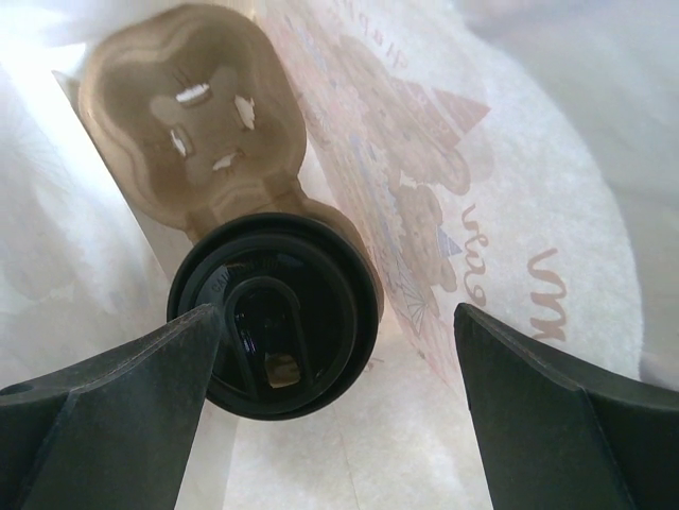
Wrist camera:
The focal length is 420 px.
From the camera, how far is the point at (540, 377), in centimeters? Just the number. 8.6
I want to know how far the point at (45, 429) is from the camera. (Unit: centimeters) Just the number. 6.2
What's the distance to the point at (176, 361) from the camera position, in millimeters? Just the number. 112
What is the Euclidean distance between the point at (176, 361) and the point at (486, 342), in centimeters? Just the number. 8.6
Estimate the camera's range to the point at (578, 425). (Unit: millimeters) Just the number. 72
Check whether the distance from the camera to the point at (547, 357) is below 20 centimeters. Yes.
